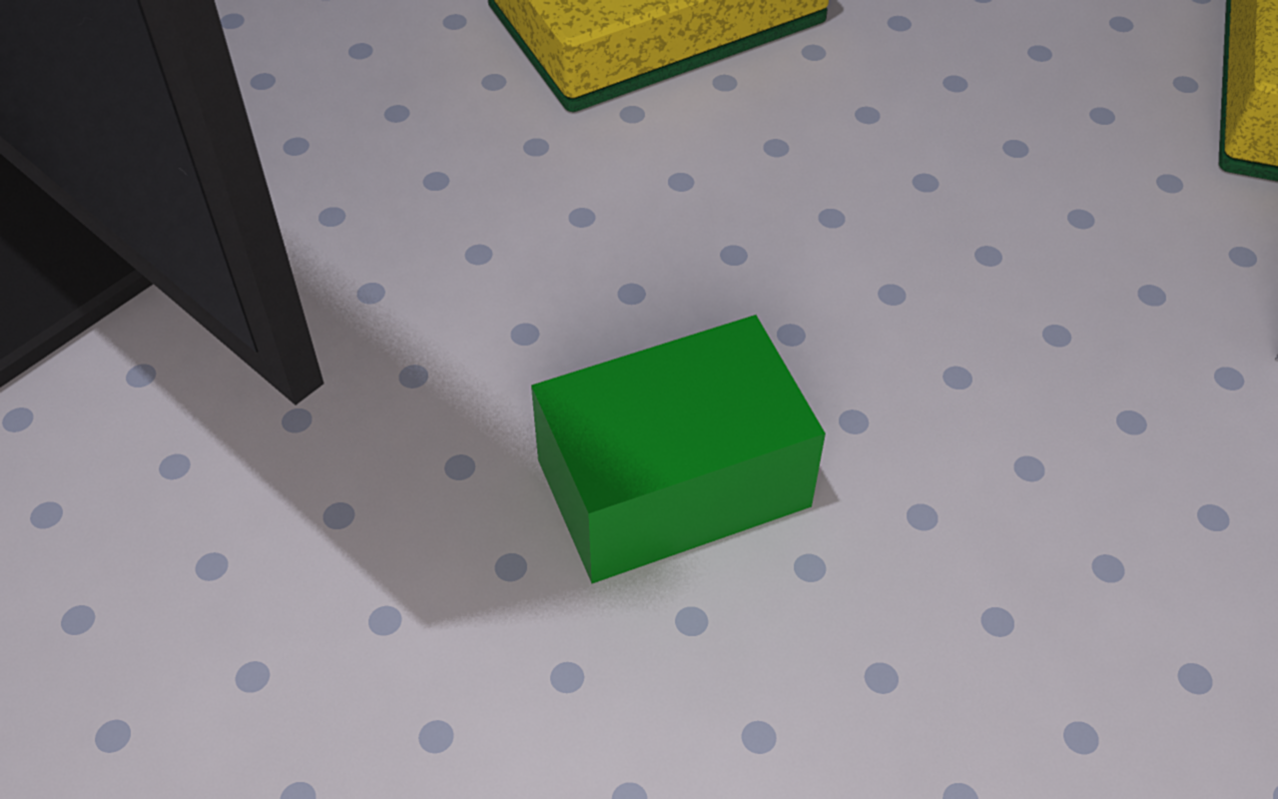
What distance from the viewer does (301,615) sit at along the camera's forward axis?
0.40 meters

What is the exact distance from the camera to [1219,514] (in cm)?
42.0

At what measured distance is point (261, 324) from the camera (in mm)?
290

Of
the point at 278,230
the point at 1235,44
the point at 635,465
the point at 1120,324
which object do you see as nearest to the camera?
the point at 278,230

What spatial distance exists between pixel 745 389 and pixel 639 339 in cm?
6.7

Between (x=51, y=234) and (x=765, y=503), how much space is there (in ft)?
0.82

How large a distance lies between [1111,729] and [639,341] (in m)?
0.18

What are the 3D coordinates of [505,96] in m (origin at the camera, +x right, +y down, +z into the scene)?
(-0.049, -0.110, 0.525)

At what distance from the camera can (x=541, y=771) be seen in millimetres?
373

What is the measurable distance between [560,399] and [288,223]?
0.14 m

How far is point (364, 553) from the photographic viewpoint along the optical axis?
1.349 feet

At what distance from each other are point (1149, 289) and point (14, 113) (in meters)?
0.34

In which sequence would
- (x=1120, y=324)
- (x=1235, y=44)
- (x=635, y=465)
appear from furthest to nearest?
1. (x=1235, y=44)
2. (x=1120, y=324)
3. (x=635, y=465)

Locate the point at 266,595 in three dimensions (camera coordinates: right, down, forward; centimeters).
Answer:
(-10.4, 5.5, 40.3)

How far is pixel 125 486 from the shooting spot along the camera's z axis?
424 millimetres

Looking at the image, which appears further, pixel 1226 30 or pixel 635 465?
pixel 1226 30

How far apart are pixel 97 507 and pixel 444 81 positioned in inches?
8.03

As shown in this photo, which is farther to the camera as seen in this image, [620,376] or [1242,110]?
[1242,110]

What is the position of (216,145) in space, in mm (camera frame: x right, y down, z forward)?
(-73, -44, 248)

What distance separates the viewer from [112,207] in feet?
1.02

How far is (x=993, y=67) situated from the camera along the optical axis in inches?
21.07

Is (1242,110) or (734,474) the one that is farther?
(1242,110)

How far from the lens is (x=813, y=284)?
47.2cm
